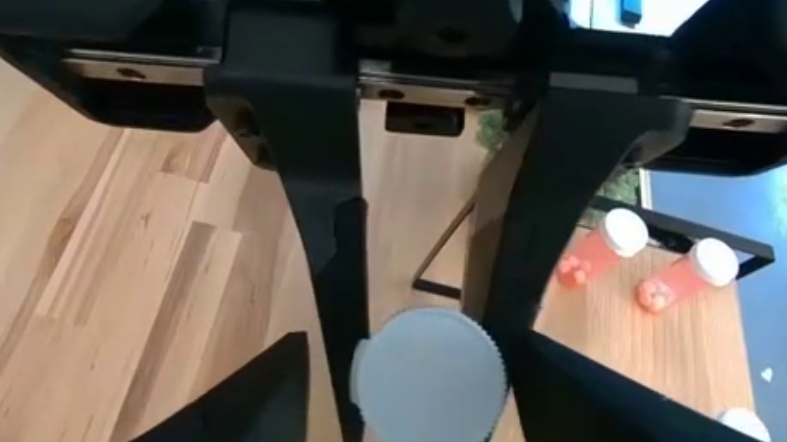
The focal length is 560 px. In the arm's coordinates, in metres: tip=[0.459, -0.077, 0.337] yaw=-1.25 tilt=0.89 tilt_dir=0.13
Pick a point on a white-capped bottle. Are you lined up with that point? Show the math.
White-capped bottle: pixel (429, 384)
Going straight down, the gripper lands at: (420, 351)
Offset right in the image ≈ 0.001 m
Offset up in the image ≈ -0.007 m
Image right, in the arm's axes = (cos(yaw), sin(yaw)) = (cos(-1.25), sin(-1.25)) = (0.315, -0.949)
Image up, in the arm's axes = (-sin(yaw), cos(yaw)) = (0.949, 0.315)
Move = offset right * image right + offset up * image up = 0.001 * (0.315, -0.949) + (-0.007) * (0.949, 0.315) = (-0.006, -0.003) m
Goal = tip + move = (0.459, -0.077) + (-0.006, -0.003) = (0.453, -0.080) m
Length of the move = sqrt((-0.006)^2 + (-0.003)^2) = 0.007 m
Lined up (within 0.02 m)? 0.007 < 0.02, so yes
